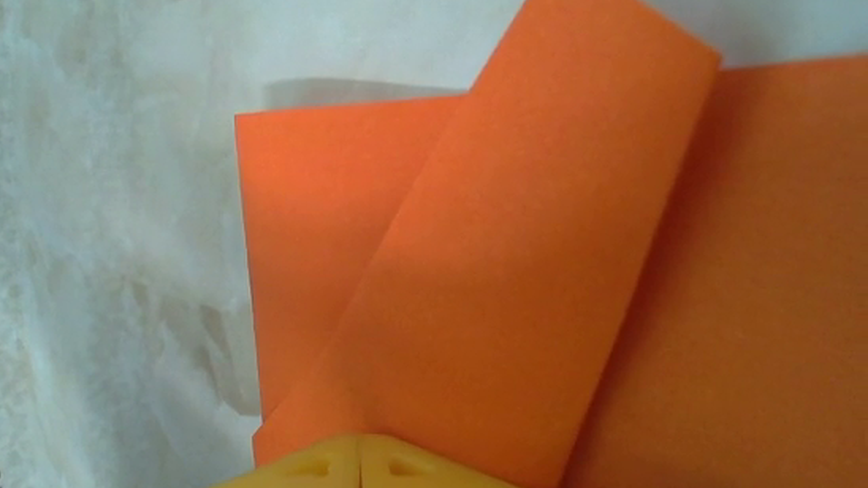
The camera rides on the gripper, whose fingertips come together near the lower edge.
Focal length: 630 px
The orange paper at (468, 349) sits eight centimetres from the camera.
